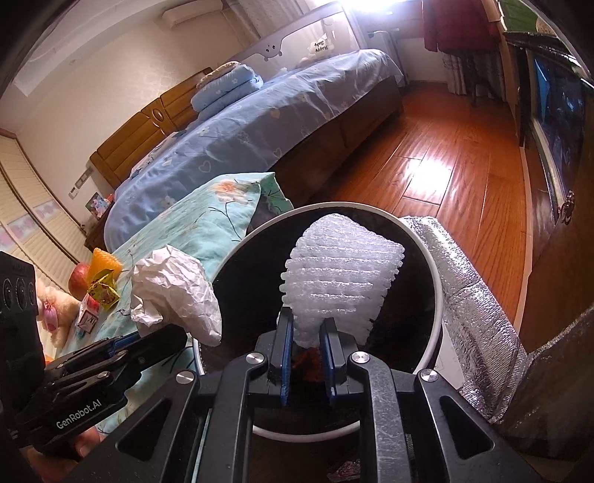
What depth would a depth sensor at the camera report for pixel x=259, y=375? In metres, please. Answer in a sentence.
Pixel x=259, y=375 sits 0.074 meters from the camera.
What's the length of the vector from pixel x=259, y=375 to pixel x=347, y=85? In metres, please. Answer in a sentence.
The distance separating pixel x=259, y=375 and pixel x=347, y=85 is roughly 1.155 meters.
What's the z-distance of pixel x=481, y=334 from the camera? In metres, please. Answer in a sentence.
In camera coordinates, pixel x=481, y=334 has a depth of 0.265 meters.
Tell me if pixel x=457, y=412 is nearer to the camera than 0.033 meters. Answer yes or no.
no
